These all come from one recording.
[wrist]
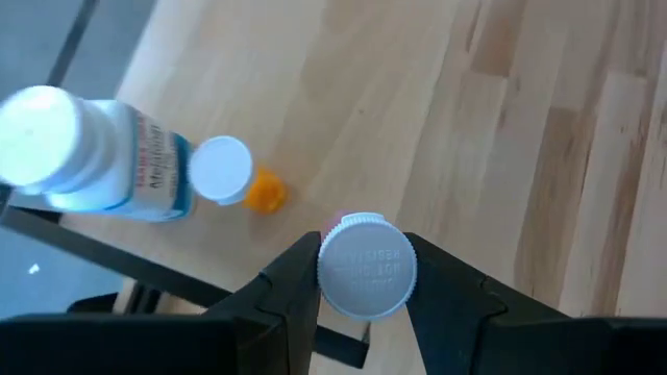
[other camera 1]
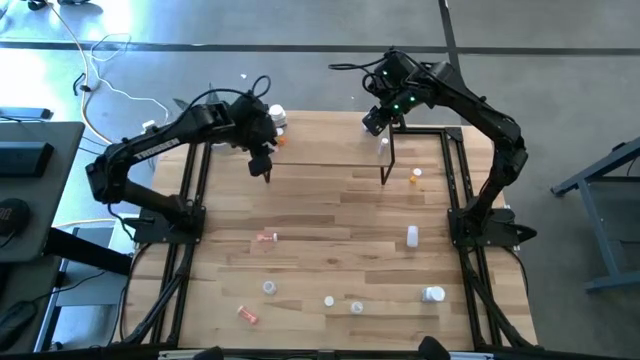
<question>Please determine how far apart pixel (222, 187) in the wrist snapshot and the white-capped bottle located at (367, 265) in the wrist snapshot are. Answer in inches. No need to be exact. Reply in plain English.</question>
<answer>They're about 3 inches apart.</answer>
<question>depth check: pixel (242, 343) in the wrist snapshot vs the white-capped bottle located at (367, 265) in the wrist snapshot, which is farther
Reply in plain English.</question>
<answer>The white-capped bottle located at (367, 265) in the wrist snapshot is further.</answer>
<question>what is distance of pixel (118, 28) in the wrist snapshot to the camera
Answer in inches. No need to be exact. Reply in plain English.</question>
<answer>Estimated at 56 inches.</answer>
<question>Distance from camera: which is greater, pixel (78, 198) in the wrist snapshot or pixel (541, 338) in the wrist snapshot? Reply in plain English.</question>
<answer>That's pixel (78, 198) in the wrist snapshot.</answer>
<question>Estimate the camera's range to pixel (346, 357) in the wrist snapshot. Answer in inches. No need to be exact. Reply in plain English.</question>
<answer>6 inches or so.</answer>
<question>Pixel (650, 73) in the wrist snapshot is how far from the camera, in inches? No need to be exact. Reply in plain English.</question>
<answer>Somewhere near 13 inches.</answer>
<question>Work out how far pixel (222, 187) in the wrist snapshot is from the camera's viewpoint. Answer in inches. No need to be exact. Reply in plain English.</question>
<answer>It's 5 inches away.</answer>
